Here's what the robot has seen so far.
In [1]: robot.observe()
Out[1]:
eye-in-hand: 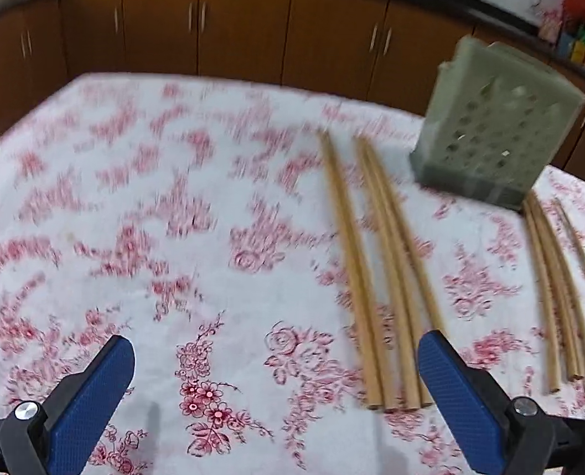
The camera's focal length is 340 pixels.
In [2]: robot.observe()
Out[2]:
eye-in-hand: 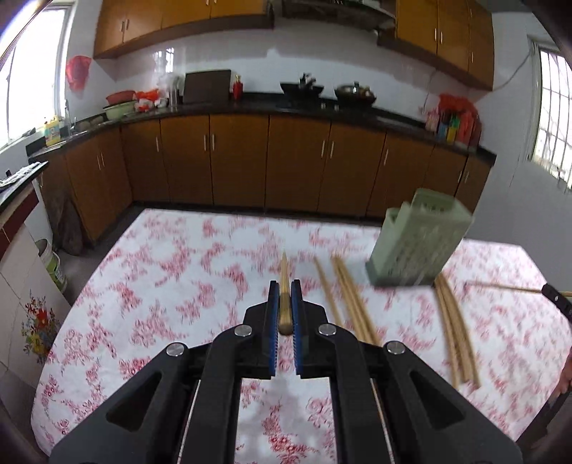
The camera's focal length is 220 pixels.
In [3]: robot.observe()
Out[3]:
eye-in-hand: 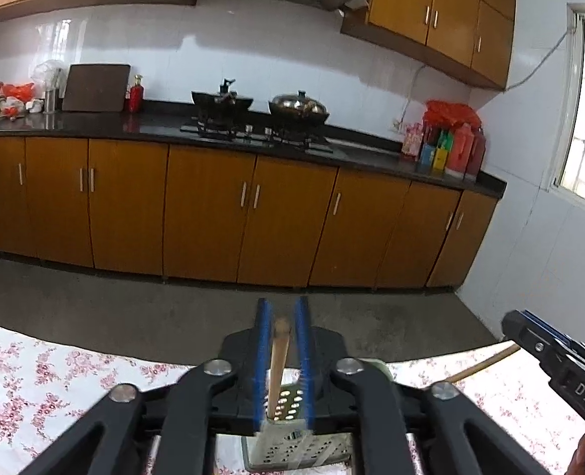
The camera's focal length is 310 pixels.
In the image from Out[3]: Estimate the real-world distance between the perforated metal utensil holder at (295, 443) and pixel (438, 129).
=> My estimate is 81.6 in.
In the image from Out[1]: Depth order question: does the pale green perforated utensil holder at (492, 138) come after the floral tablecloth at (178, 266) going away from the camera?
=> Yes.
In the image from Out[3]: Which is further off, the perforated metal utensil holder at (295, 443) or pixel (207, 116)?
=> Pixel (207, 116), it's more distant.
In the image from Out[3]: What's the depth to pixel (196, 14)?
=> I'd estimate 53.3 in.
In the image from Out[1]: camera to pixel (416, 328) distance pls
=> Pixel (416, 328) sits about 7.4 in away.
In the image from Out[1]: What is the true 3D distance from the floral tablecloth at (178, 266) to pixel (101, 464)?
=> Straight line: 4.8 in.
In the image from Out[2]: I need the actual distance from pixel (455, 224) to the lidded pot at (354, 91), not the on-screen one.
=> Estimated: 55.1 in.
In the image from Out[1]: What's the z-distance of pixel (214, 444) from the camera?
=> The depth is 5.2 in.
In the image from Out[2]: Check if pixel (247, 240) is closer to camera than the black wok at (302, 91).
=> Yes.
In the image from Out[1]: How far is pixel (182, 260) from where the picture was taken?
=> Around 7.9 in.
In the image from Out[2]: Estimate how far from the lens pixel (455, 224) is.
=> Maybe 9.2 in.
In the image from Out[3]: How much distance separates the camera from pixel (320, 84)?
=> Looks like 66.4 in.
